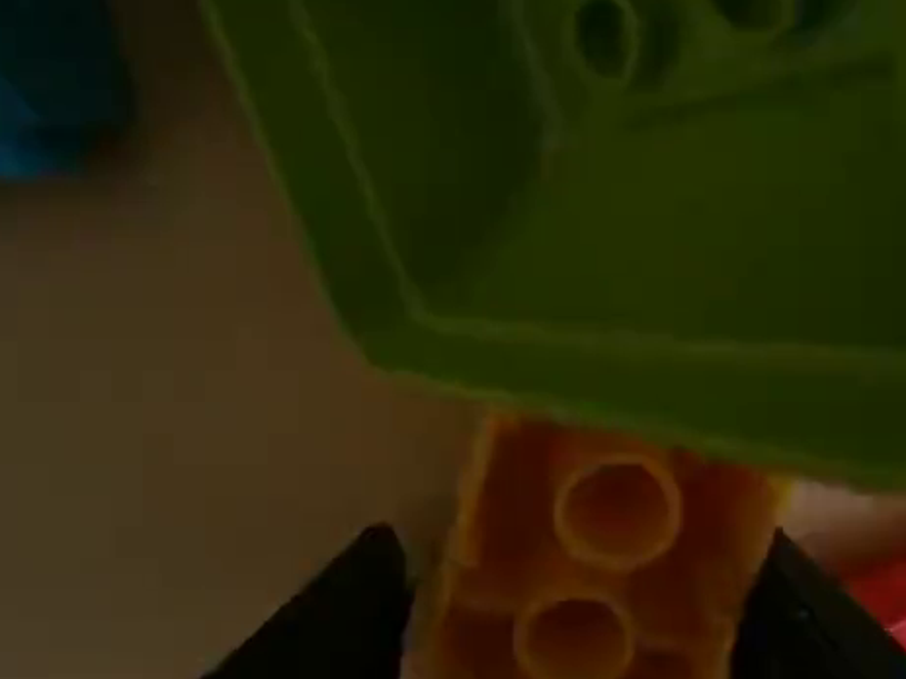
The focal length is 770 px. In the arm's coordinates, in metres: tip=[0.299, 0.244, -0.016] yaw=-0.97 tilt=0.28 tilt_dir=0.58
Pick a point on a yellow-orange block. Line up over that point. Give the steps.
Yellow-orange block: pixel (596, 590)
Where the gripper would land: (569, 560)
Gap right in the picture ≈ 0.003 m
Gap up in the picture ≈ 0.008 m (measured in the arm's xy plane; from this camera angle, the point appears below the landing spot)
Picture right, in the arm's axes = (cos(yaw), sin(yaw)) = (cos(-0.97), sin(-0.97)) = (0.565, -0.825)
Picture up, in the arm's axes = (-sin(yaw), cos(yaw)) = (0.825, 0.565)
Move = gap right × picture right + gap up × picture up = 0.003 × (0.565, -0.825) + 0.008 × (0.825, 0.565) = (0.008, 0.002) m
New position = tip + move = (0.299, 0.244) + (0.008, 0.002) = (0.307, 0.246) m
Length of the move = √(0.008² + 0.002²) = 0.008 m
Lined up before moving (within 0.02 m)? 0.008 < 0.02, so yes
